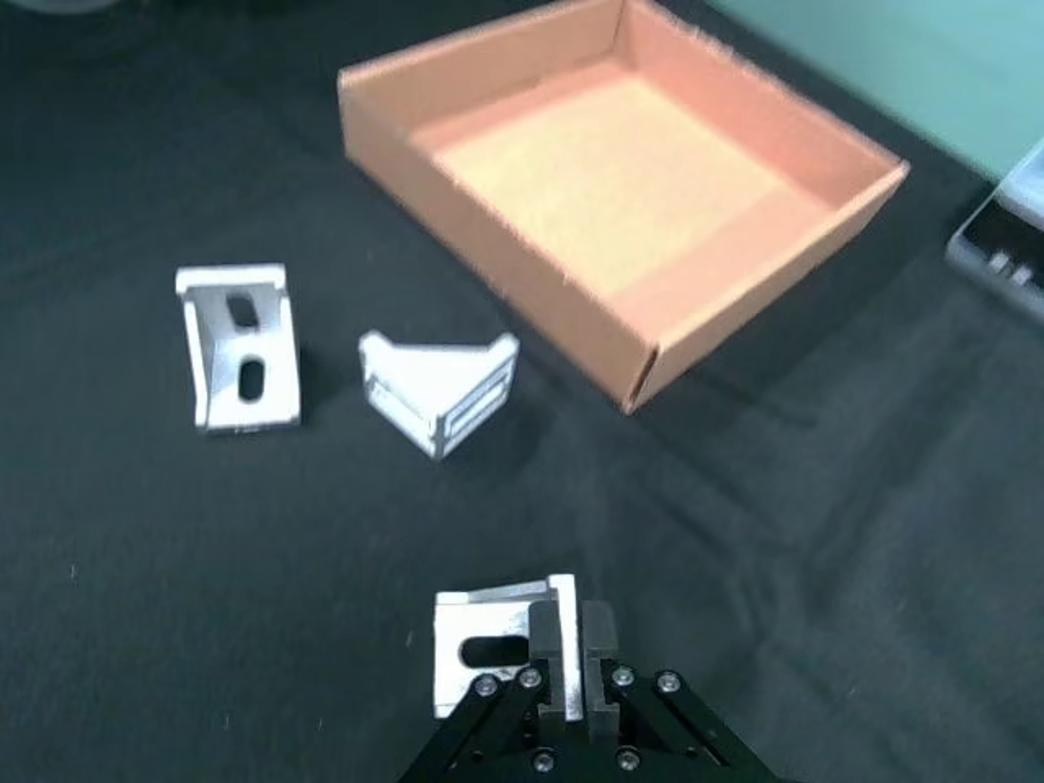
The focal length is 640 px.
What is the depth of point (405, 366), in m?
0.216
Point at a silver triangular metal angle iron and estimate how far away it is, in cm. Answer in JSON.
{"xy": [436, 392], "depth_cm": 21.2}
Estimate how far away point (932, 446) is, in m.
0.276
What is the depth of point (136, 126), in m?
0.312
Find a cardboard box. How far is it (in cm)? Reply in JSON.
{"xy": [632, 183], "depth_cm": 34.3}
